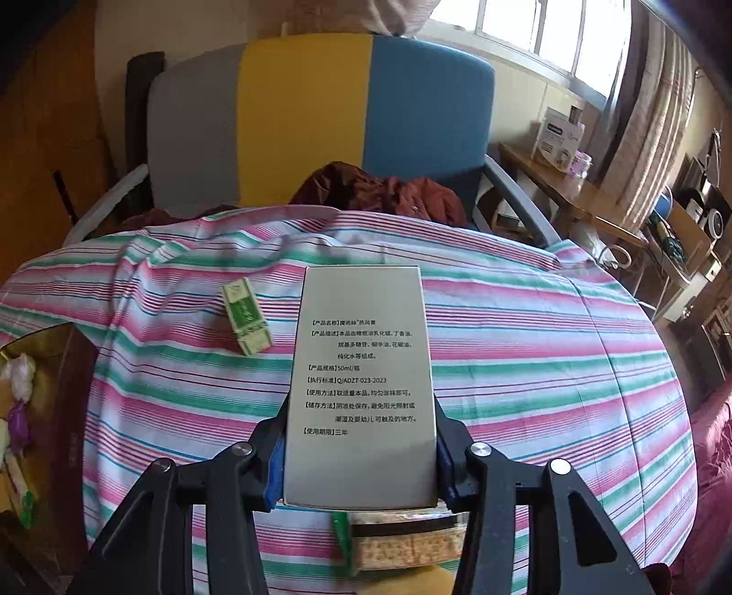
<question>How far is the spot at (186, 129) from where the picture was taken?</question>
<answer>60.5 centimeters.</answer>
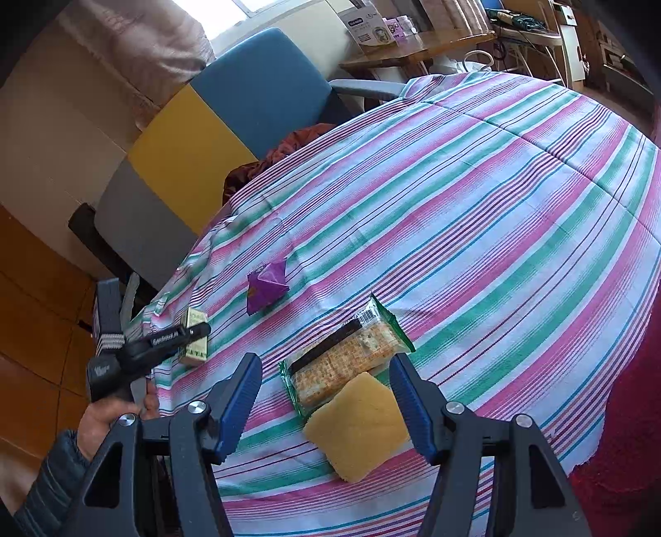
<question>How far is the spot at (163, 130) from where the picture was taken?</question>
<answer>64.5 centimeters.</answer>
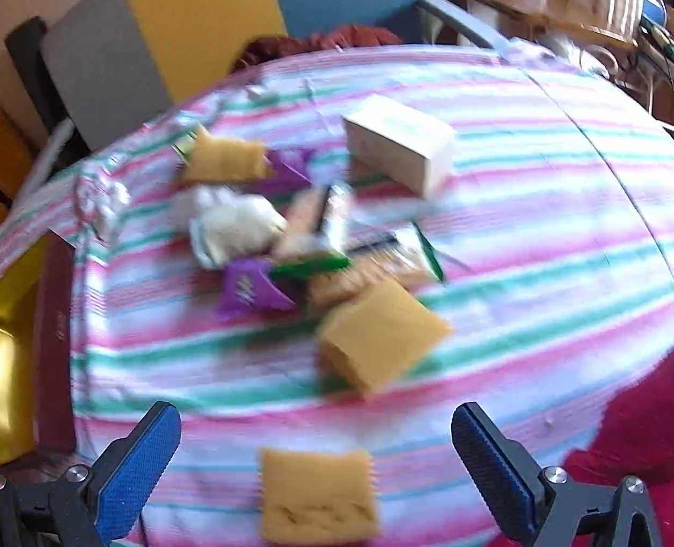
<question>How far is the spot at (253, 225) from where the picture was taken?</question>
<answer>25.1 centimeters.</answer>
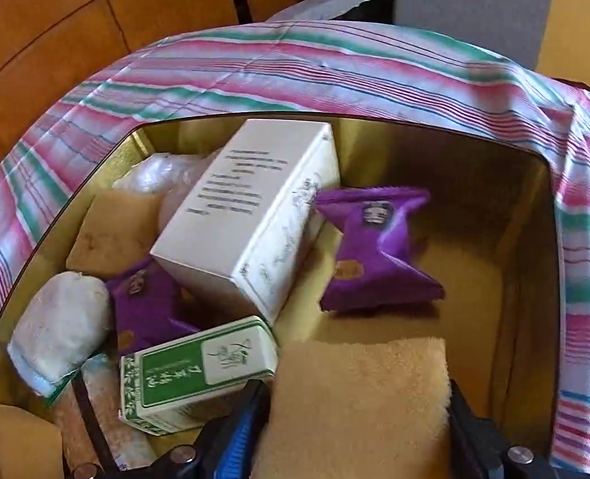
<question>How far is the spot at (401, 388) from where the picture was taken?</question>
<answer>9.2 centimeters.</answer>
